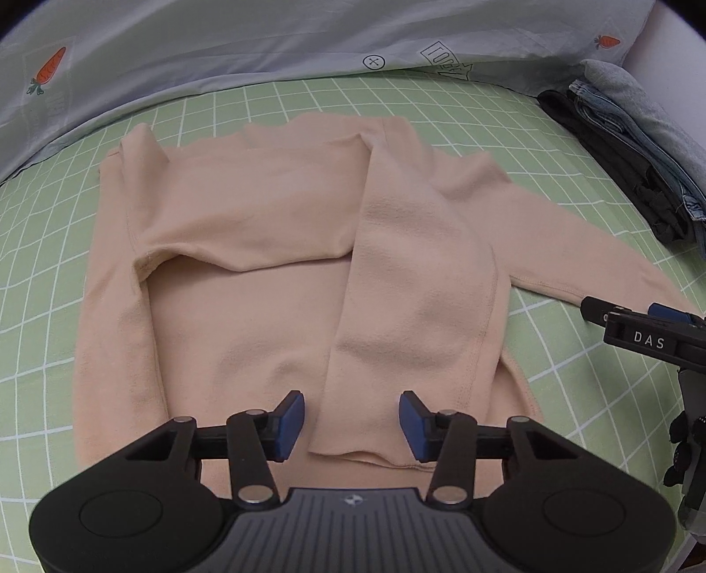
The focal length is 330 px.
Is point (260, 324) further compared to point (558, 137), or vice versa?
point (558, 137)

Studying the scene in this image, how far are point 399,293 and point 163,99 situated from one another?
0.404m

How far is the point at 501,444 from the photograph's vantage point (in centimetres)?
9.0

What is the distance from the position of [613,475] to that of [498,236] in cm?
22.5

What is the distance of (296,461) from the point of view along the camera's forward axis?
0.155 meters

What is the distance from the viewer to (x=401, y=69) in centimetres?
38.1

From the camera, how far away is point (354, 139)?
0.873 feet

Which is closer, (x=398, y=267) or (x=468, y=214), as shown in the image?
(x=398, y=267)

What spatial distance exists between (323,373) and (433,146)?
0.833 ft

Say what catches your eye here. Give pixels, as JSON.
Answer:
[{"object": "green checked sheet", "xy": [53, 247]}]

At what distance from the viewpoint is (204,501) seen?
0.055m

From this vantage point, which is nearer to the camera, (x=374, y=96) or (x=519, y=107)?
(x=374, y=96)

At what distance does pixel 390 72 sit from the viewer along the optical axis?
0.373 metres

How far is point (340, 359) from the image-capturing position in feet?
0.563

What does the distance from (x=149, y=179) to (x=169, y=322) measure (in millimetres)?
127

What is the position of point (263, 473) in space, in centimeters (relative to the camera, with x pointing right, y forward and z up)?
(-2.0, 6.8, -3.5)

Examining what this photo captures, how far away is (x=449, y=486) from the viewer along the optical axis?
62 mm

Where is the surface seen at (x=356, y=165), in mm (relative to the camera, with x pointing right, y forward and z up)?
(5, 253, 129)
